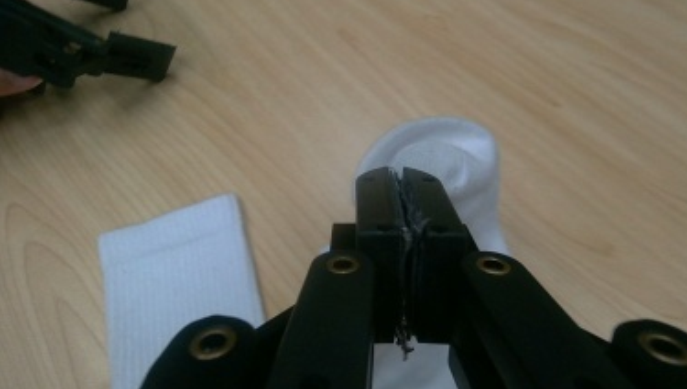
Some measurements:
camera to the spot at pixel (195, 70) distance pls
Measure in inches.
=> about 10.4 inches
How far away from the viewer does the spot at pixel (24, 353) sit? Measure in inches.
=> about 7.4 inches
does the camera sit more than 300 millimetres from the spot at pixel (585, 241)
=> no
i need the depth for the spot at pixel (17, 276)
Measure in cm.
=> about 20.5 centimetres
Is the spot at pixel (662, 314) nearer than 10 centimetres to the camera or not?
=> no
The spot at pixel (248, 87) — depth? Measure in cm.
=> about 25.7 centimetres
